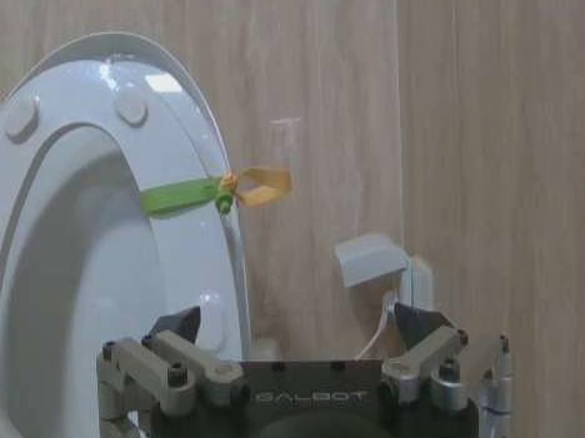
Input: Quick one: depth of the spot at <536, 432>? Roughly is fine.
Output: Around 18in
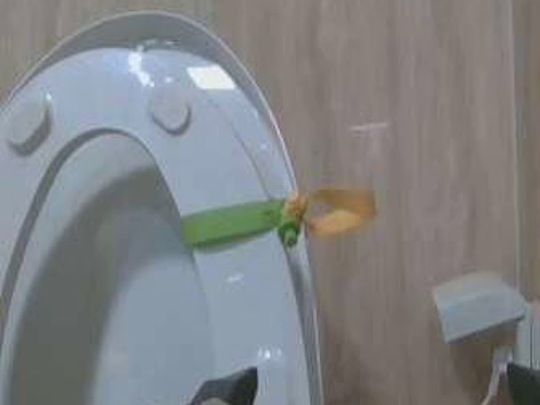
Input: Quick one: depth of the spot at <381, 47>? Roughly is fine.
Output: Around 29in
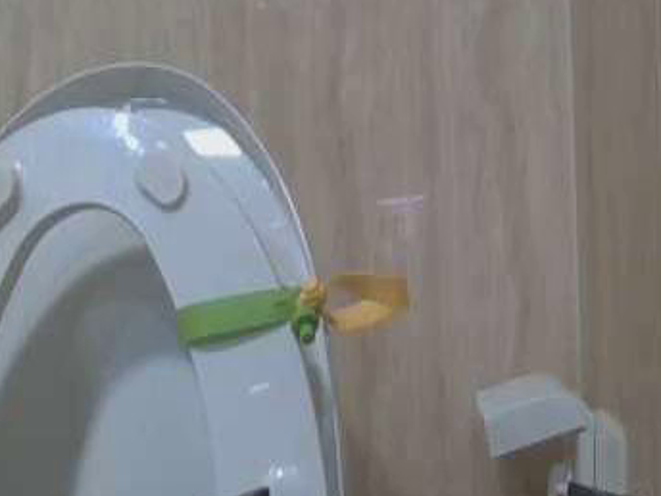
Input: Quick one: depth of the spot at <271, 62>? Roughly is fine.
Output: Around 30in
